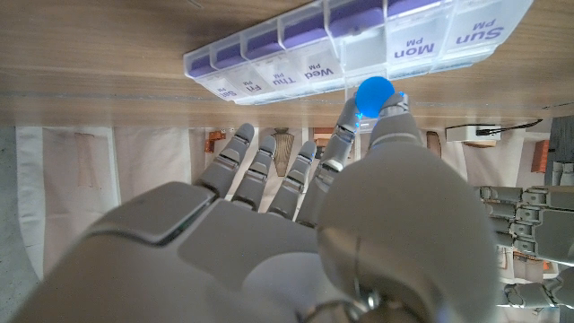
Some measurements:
1. From the camera's point of view, is point (472,21) or point (371,72) farther away?
Point (371,72).
2. From the camera's point of view, is point (339,49) or point (482,177) farther away?
Point (482,177).
3. From the camera's point of view, is point (152,58) or point (254,48) farther away?
Point (152,58).
4. depth from camera for point (116,37)
Measure in cm. No need to be exact.
Approximately 15 centimetres.
